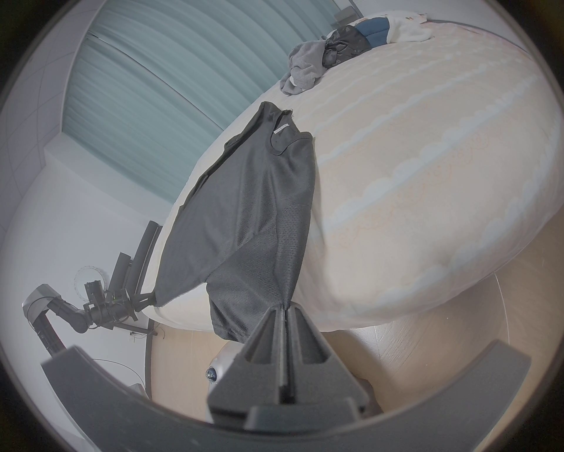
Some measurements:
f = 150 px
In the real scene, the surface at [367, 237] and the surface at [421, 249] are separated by 38 mm, point to point.
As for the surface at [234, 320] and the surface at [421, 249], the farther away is the surface at [234, 320].
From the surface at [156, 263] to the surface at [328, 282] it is 741 mm.
